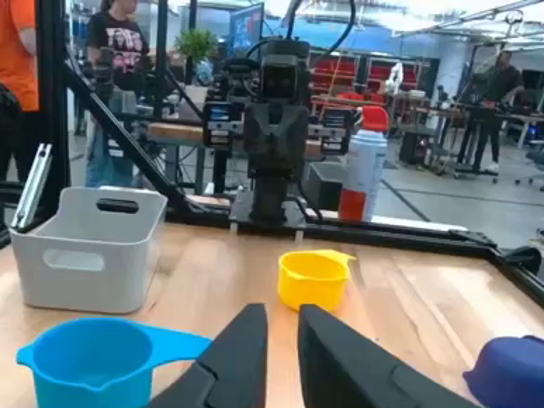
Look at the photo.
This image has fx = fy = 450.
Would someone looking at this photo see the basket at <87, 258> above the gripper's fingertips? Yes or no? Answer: Yes.
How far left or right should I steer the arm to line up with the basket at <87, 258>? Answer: Roughly 15.4 centimetres left.
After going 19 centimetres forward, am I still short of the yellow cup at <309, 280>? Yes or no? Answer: Yes.
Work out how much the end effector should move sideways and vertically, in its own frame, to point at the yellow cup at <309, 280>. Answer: Shift 7.0 centimetres right and 14.7 centimetres down.
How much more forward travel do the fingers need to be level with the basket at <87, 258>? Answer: Roughly 31.2 centimetres.
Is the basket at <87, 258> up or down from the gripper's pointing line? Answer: Go down.
